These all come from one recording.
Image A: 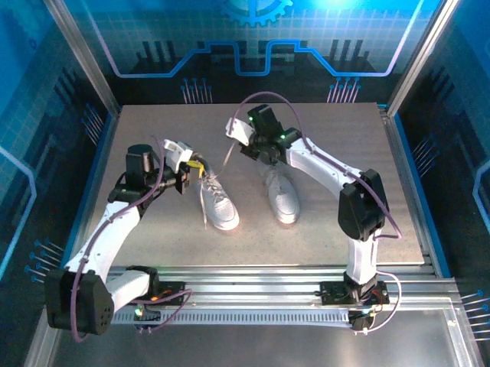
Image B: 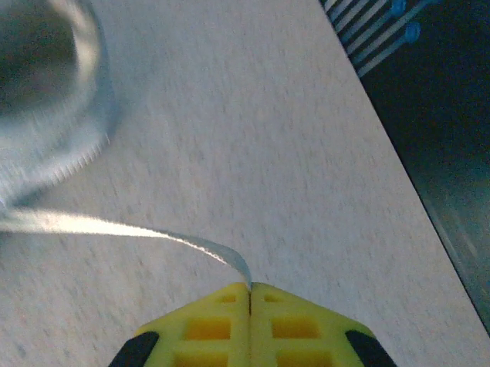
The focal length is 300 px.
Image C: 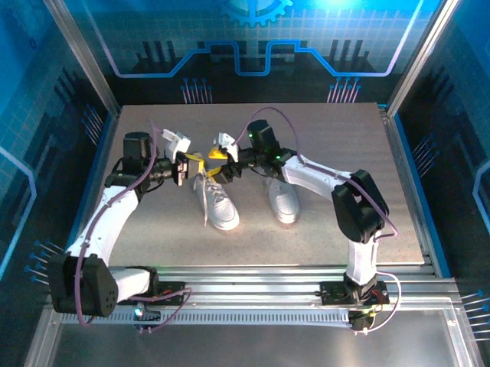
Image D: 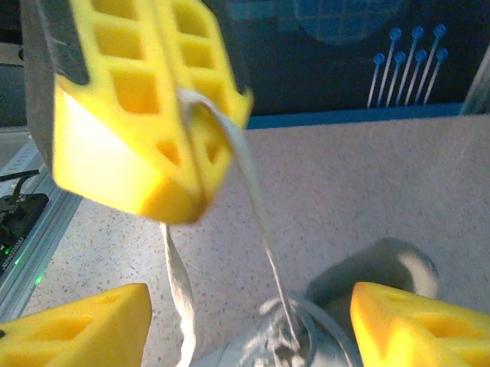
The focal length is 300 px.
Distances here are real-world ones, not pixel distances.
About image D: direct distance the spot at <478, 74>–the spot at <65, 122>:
0.70 m
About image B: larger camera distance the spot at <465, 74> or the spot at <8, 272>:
The spot at <465, 74>
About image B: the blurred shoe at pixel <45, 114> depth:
0.16 m
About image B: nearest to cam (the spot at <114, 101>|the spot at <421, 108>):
The spot at <114, 101>
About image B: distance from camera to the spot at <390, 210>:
0.38 m
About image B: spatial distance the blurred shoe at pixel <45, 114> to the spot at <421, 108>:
0.40 m
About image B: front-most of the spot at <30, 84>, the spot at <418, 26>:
The spot at <30, 84>
